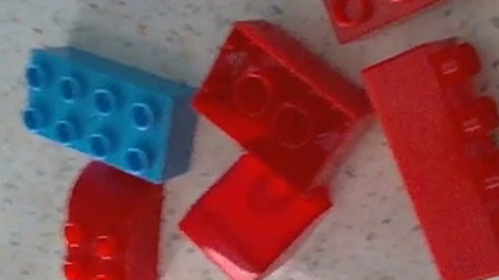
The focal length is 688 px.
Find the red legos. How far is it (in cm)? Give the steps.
Position in the image: (284, 104)
Edges: (218, 57), (343, 147)
Apparent size = √((343 − 218)² + (147 − 57)²) = 154 px
Real size ≈ 4.8 cm
Depth = focal length × real size / apparent size = 688 × 4.8 / 154 = 21.4 cm
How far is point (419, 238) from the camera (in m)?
0.220
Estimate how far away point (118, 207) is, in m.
0.251
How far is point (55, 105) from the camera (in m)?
0.248
